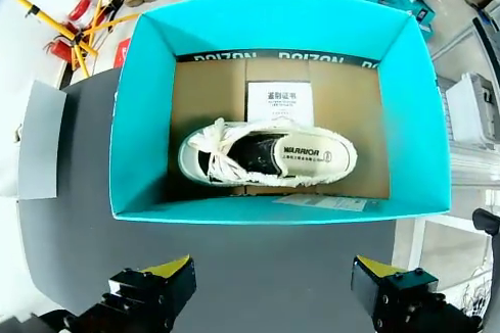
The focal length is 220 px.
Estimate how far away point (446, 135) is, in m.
0.199
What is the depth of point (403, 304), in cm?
6.1
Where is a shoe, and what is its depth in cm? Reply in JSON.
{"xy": [277, 152], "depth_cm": 25.2}
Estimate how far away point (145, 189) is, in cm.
26.5
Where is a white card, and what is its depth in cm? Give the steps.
Position in the image: (270, 100)
Opposite edges: (247, 103), (312, 103)
Apparent span = 312 - 247 = 65 px
Actual span ~ 11.0 cm
Depth = focal length * actual span / apparent span = 220 * 11.0 / 65 = 37.2 cm
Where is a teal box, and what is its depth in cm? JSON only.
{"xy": [173, 32], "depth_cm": 24.8}
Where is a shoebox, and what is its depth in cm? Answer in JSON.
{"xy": [188, 70], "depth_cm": 33.9}
